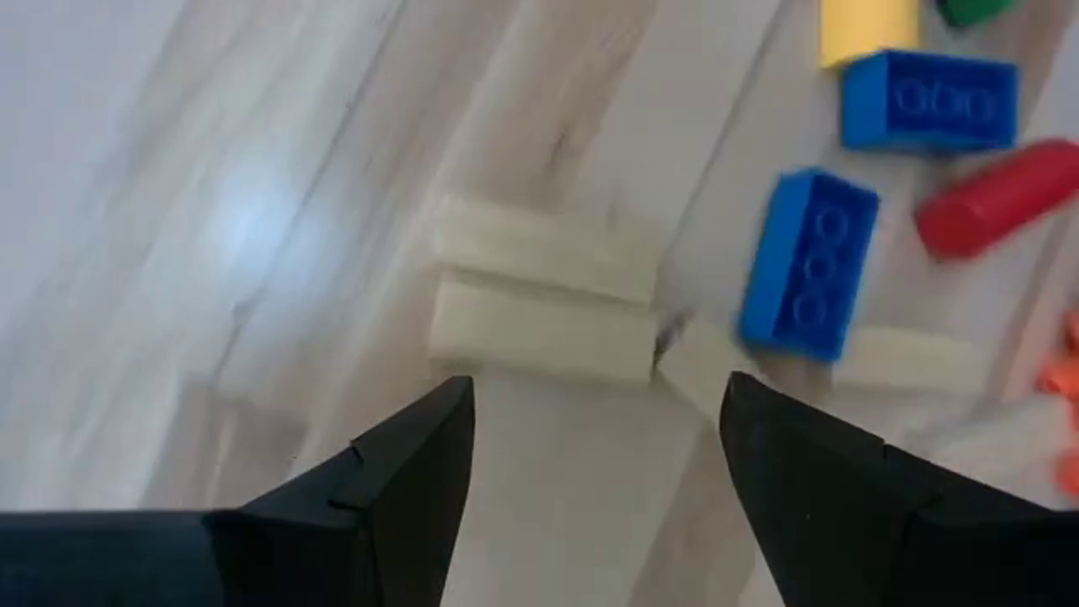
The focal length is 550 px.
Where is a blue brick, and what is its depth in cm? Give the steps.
Location: (821, 209)
Edge pixels: (788, 349), (831, 176)
Size in pixels = √((831 - 788)² + (349 - 176)²) = 178 px
Actual size ≈ 6.4 cm
Depth = focal length × actual size / size in pixels = 550 × 6.4 / 178 = 19.8 cm
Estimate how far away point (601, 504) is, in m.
0.199
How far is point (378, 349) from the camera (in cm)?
17.9
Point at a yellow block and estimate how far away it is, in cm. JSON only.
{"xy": [867, 26], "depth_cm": 20.0}
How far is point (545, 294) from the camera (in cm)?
17.8
